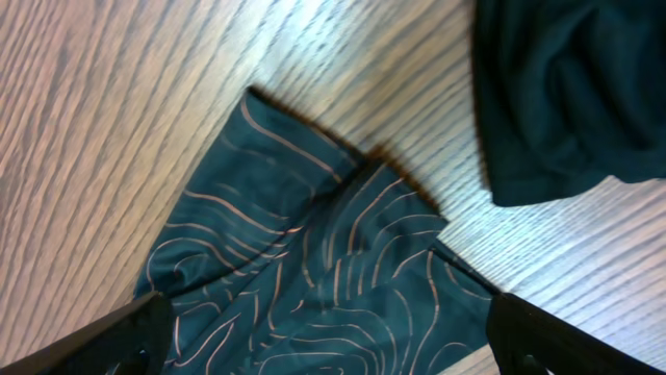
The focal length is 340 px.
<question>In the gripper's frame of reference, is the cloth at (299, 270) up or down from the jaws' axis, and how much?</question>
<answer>Down: 54 millimetres.</answer>
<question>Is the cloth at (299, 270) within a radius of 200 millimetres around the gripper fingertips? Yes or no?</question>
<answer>Yes.</answer>
